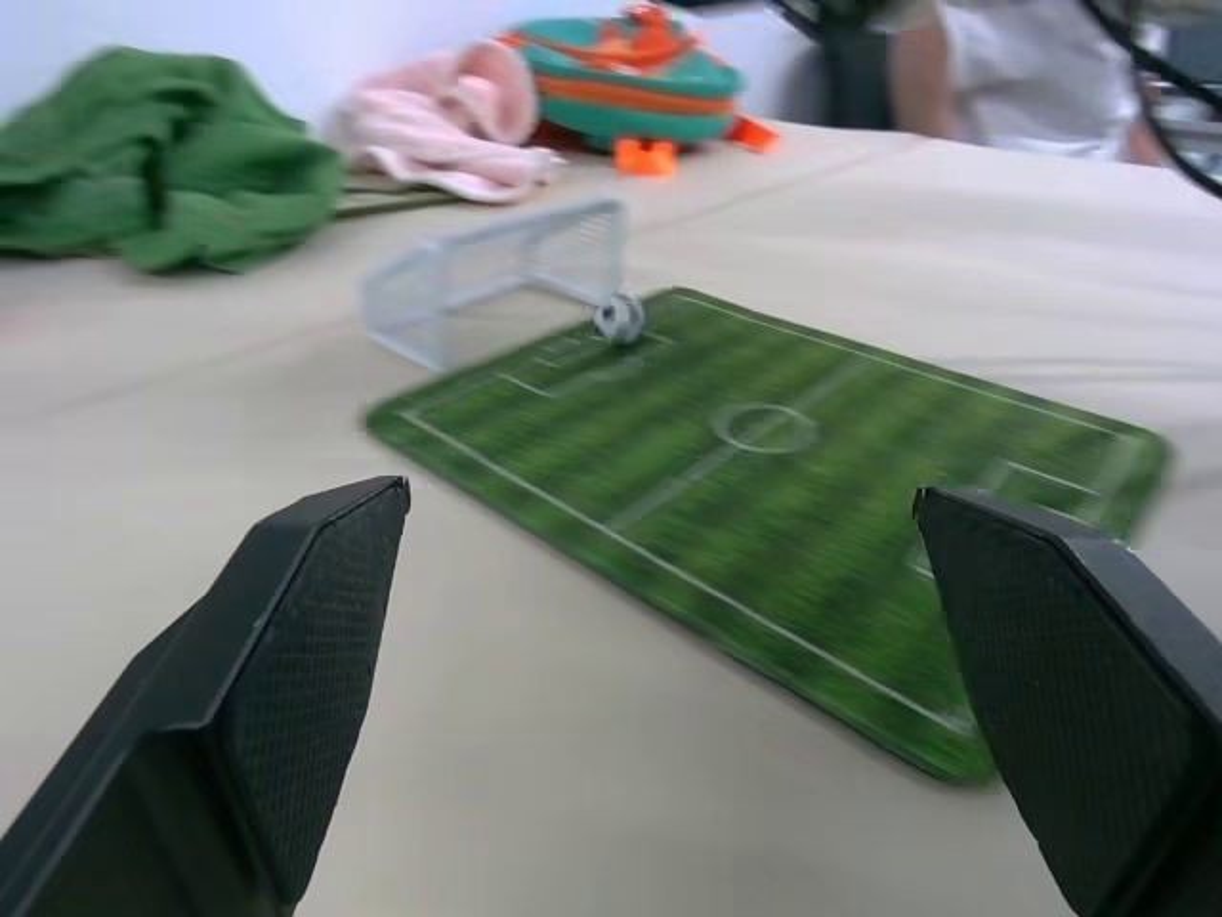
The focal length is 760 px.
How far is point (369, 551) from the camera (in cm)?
8.8
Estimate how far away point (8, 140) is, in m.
0.485
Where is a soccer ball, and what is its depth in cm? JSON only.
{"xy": [621, 316], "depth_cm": 34.5}
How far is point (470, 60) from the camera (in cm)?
68.1
